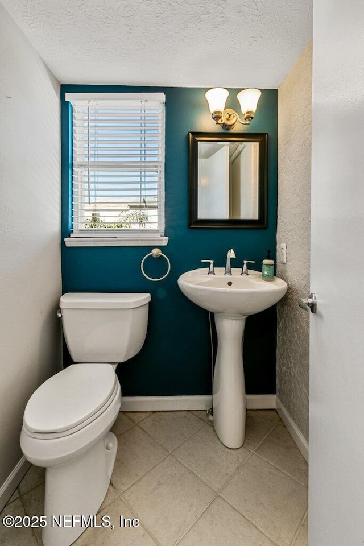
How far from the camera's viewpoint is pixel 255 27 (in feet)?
3.74

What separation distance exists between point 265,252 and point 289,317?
0.44 metres

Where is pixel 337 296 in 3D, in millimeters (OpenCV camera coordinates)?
(373, 55, 601)

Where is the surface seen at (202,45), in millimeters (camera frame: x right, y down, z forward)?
(100, -1125, 1239)

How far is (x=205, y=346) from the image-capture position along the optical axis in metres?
1.68

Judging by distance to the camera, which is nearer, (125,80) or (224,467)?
(224,467)

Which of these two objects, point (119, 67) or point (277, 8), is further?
point (119, 67)

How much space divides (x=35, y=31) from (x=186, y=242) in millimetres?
1259

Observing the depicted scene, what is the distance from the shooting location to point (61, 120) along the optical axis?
157 centimetres

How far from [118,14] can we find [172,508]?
2133 millimetres

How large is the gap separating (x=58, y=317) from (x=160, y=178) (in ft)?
3.56

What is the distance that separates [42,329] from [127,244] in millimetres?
694

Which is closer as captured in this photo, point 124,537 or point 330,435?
point 330,435

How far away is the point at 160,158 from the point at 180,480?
5.86ft

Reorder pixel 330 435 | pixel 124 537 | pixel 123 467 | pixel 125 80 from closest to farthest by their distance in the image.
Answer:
pixel 330 435, pixel 124 537, pixel 123 467, pixel 125 80

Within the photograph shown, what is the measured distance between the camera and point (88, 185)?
1636mm

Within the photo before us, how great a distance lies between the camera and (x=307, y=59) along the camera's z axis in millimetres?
1245

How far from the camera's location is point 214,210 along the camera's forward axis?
1606 millimetres

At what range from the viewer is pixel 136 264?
5.33ft

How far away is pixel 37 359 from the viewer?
4.48 feet

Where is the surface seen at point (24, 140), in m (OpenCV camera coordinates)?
(-0.77, -0.65, 1.22)

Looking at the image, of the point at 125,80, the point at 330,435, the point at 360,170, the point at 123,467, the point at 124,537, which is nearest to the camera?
the point at 360,170

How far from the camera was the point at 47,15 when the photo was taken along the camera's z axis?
1.09 metres
